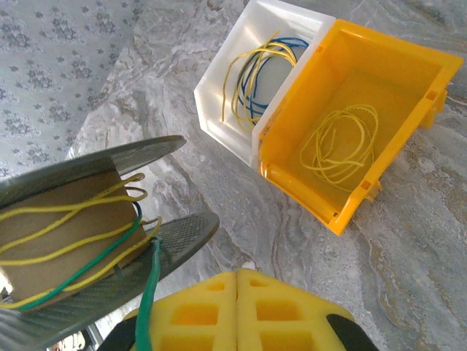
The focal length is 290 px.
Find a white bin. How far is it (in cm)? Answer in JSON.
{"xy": [263, 17], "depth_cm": 35.0}
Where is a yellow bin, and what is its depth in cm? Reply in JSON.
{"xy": [359, 66], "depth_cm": 31.2}
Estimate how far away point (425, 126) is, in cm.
29.3
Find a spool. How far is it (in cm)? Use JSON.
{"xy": [31, 279], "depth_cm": 16.2}
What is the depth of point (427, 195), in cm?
28.3
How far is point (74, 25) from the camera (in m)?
0.594
